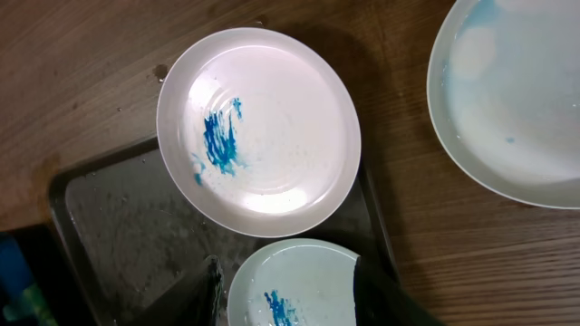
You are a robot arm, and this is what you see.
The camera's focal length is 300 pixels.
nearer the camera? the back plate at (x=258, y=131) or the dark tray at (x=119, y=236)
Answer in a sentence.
That's the back plate.

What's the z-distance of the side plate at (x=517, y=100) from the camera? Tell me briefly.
About 21.7 centimeters from the camera.

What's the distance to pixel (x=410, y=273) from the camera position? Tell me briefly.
26.9 centimeters, roughly.

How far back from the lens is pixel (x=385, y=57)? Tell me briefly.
About 23.9 centimeters.

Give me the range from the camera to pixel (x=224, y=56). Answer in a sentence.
It's about 24.3 centimeters away.

